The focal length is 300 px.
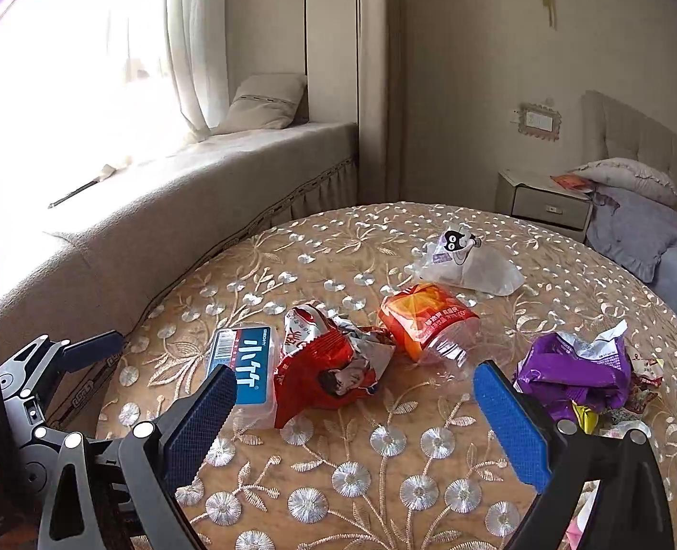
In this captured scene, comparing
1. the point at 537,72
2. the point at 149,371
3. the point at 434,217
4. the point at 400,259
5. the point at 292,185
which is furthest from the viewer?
the point at 537,72

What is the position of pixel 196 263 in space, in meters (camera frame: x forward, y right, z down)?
(0.404, -0.212, -0.019)

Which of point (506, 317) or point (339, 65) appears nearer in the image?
point (506, 317)

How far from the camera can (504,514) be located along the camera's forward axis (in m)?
0.11

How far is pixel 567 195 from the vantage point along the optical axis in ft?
3.52

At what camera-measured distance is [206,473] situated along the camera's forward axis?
0.15 metres

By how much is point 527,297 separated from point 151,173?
69.8cm

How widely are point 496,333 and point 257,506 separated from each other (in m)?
0.25

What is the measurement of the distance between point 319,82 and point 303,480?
139.4 cm

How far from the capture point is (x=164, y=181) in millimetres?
385

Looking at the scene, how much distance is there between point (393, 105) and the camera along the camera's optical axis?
1.04m

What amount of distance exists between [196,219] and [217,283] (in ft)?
0.40

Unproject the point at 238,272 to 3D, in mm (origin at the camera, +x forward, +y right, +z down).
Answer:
(367, -130, -4)

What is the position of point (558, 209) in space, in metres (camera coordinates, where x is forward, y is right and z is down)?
(1.122, 1.066, -0.333)

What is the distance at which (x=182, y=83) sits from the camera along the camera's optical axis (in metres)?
0.93

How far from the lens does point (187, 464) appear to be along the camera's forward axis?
6.5 centimetres

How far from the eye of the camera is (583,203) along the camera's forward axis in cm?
105.0

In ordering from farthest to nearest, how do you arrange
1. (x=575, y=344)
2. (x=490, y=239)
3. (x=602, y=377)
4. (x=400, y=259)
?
(x=490, y=239) → (x=400, y=259) → (x=575, y=344) → (x=602, y=377)

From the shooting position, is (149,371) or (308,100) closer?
(149,371)

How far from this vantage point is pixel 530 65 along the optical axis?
3.402 feet

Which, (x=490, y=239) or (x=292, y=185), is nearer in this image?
(x=490, y=239)

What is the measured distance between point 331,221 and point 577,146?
5.507ft

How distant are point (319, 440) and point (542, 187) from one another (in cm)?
147.3
